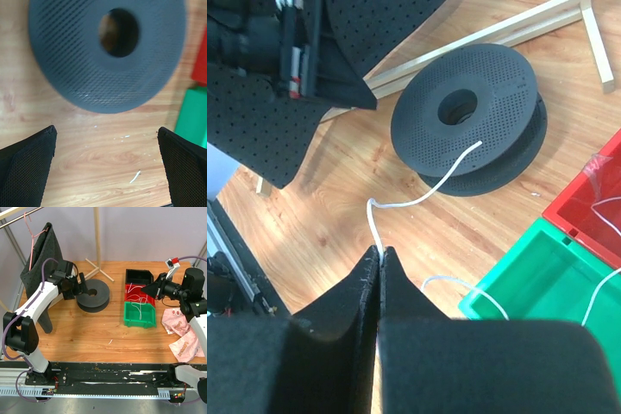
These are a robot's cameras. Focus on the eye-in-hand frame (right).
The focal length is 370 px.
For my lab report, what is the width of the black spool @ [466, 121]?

192 millimeters

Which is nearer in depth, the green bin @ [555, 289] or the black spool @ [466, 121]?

the green bin

